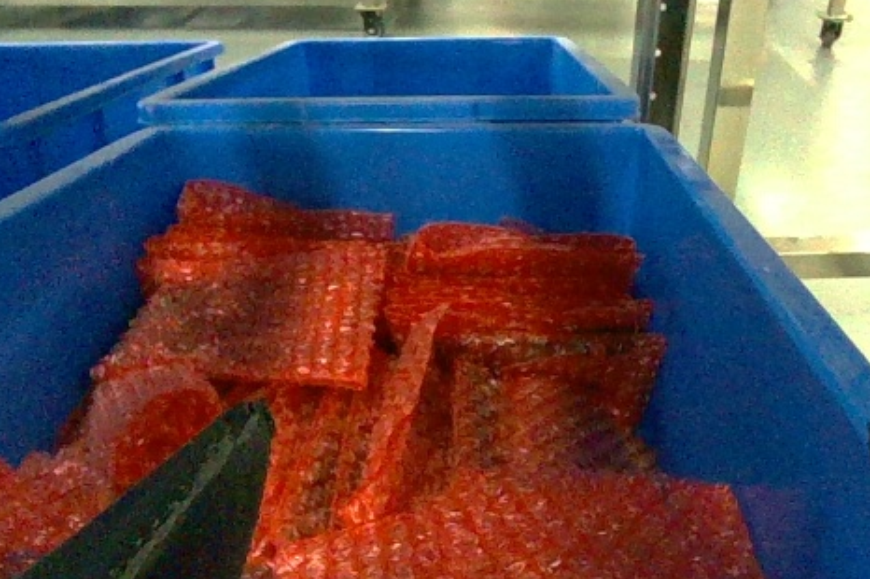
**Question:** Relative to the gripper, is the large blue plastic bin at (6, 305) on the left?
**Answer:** Yes.

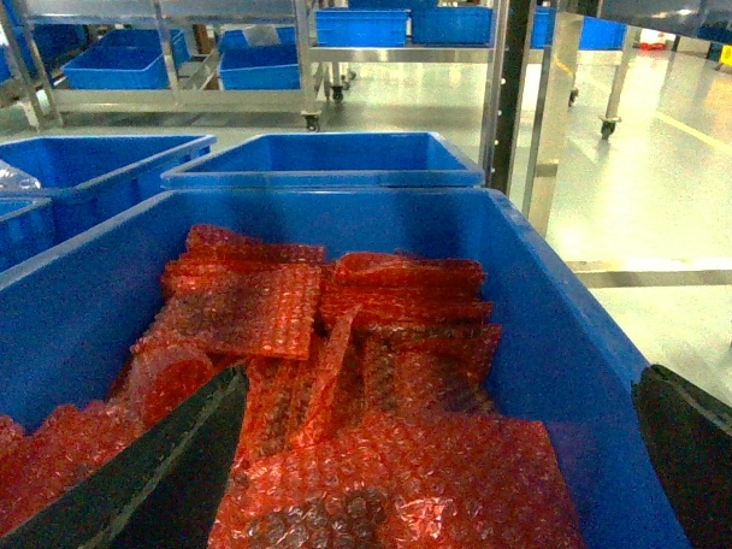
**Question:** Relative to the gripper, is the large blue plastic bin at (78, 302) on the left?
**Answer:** Yes.

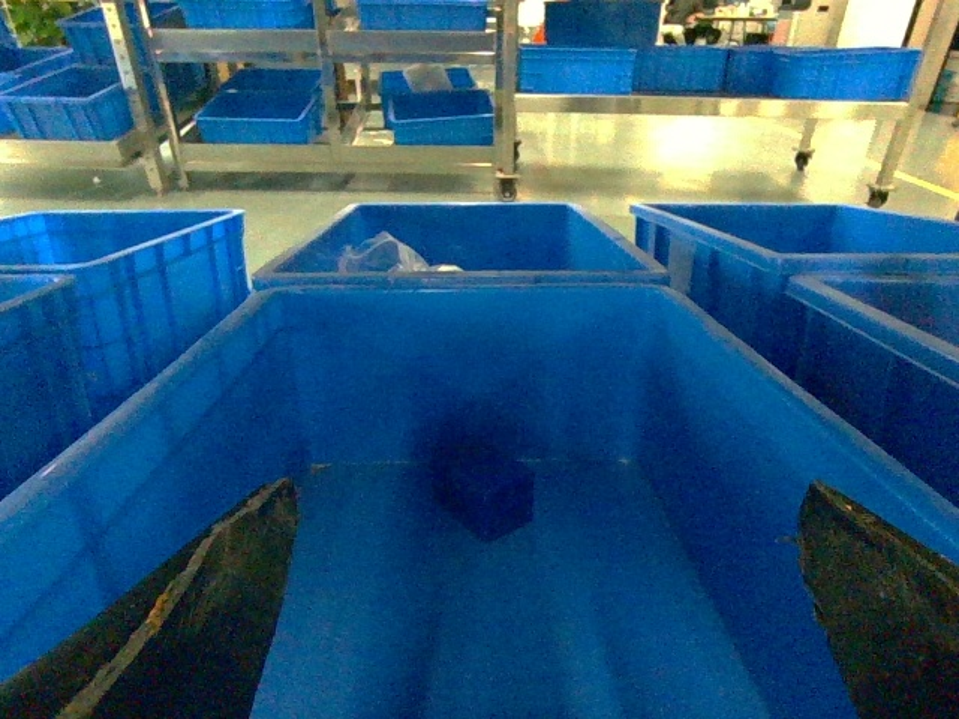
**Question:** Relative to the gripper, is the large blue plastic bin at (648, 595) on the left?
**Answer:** No.

